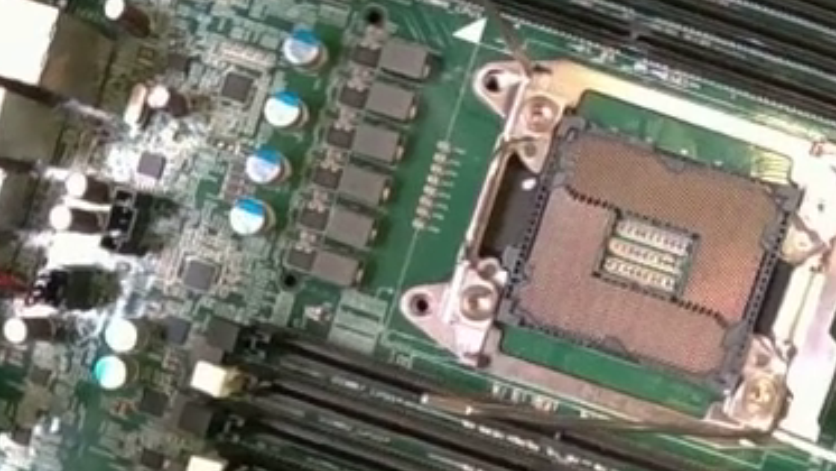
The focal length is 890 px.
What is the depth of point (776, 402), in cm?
21.0
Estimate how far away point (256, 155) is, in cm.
20.6
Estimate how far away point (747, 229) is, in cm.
21.1
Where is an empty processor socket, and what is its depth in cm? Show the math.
Position in the image: (646, 250)
Edge pixels: (533, 221), (763, 290)
Span in the image = √((763 − 533)² + (290 − 221)²) = 240 px
Real span ≈ 5.7 cm
Depth = focal length × real span / span in the image = 890 × 5.7 / 240 = 21.1 cm
